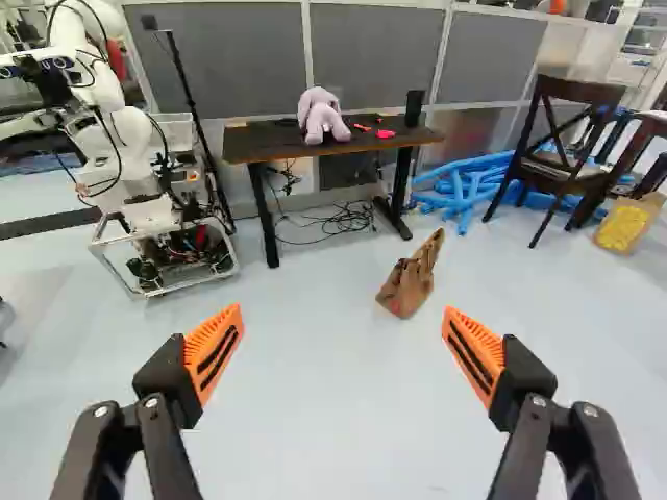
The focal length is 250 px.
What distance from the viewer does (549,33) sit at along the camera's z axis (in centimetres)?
161.0

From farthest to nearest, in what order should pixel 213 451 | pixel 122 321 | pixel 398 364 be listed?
pixel 122 321, pixel 398 364, pixel 213 451

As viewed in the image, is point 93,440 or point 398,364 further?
point 398,364

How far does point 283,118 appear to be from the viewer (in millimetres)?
1498

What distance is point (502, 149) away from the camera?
7.020 ft

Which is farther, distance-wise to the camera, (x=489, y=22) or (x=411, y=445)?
(x=489, y=22)

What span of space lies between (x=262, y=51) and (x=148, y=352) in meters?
1.568

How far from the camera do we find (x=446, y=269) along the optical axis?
1.454 meters

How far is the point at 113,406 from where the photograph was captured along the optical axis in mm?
104

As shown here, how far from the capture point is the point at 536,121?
78.76 inches

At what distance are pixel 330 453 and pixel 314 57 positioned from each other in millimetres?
1834

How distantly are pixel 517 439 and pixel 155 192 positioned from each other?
1279mm

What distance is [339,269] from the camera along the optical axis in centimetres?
144.9

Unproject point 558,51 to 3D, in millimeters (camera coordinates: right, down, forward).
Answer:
(1566, -1525, 1710)

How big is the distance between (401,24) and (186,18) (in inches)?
43.75

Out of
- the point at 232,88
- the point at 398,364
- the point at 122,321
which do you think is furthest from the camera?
the point at 232,88

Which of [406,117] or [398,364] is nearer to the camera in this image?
[398,364]

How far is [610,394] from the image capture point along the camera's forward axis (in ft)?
3.041

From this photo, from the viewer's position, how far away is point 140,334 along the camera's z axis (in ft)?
3.690

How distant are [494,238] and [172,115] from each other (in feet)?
6.574

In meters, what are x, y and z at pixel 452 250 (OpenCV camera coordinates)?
(0.701, -0.066, 1.577)

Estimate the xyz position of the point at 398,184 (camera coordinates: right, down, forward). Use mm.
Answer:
(359, -487, 1588)

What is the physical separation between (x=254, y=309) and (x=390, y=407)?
0.752m
